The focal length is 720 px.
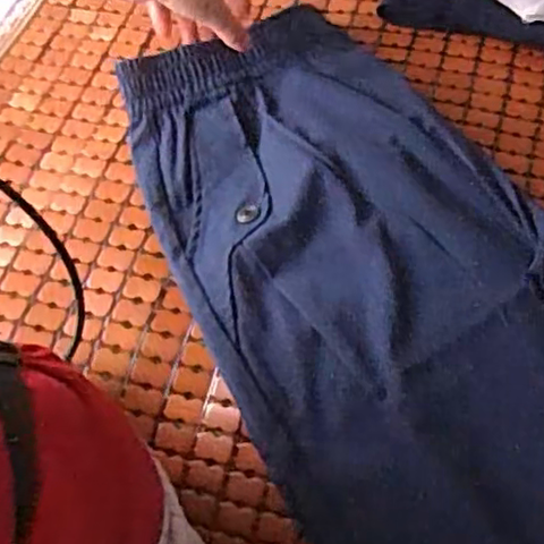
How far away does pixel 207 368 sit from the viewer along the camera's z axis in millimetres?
521

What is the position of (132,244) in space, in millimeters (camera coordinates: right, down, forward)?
(-102, -24, 570)

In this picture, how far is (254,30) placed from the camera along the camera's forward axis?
608 mm

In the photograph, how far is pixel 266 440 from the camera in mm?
466

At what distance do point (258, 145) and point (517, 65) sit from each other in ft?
0.76

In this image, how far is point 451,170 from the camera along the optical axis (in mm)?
514

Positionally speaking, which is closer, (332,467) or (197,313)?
(332,467)

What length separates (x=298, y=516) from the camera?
1.499ft

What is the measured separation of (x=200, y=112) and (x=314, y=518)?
0.32 meters

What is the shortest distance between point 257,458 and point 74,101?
353 millimetres

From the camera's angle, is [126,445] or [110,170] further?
[110,170]

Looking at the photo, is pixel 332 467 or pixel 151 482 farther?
pixel 332 467

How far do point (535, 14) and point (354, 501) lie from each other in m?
0.40

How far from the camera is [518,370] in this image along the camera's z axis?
17.41 inches

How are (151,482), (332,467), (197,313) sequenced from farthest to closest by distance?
(197,313)
(332,467)
(151,482)

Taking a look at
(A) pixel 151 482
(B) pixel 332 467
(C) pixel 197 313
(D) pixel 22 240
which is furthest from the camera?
(D) pixel 22 240

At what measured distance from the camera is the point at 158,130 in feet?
1.92

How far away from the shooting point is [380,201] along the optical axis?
1.705 ft

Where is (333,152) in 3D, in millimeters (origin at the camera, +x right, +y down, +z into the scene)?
(47, -91, 537)

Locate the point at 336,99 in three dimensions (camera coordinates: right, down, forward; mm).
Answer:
(51, -139, 560)

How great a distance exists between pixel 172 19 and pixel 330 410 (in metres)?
0.40

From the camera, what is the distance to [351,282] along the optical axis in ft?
1.64

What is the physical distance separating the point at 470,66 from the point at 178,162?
25.6 cm
